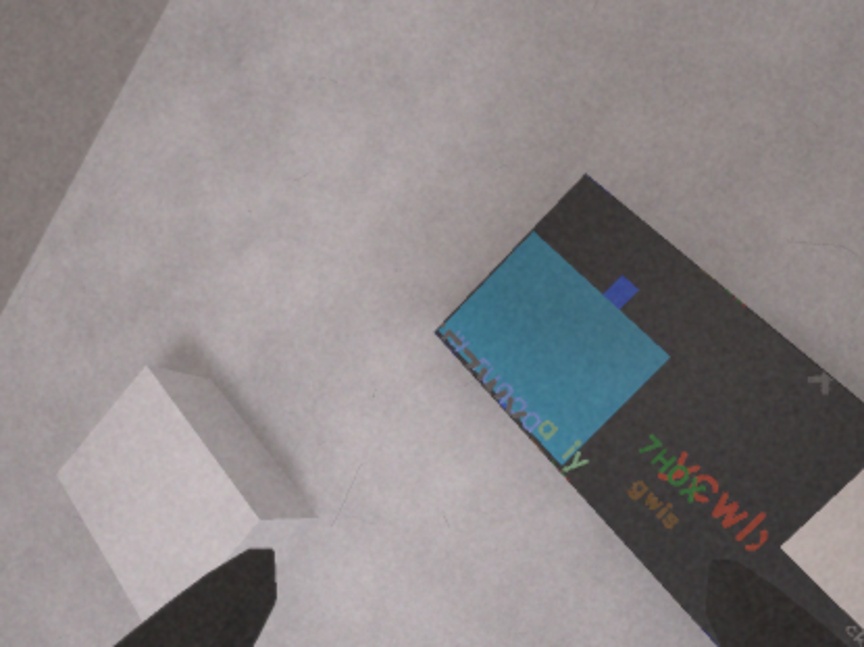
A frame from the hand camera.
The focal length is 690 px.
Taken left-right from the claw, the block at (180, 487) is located 12.3 centimeters to the left.
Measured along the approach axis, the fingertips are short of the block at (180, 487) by 13.5 centimeters.
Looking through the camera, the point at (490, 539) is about 26.0 centimeters away.
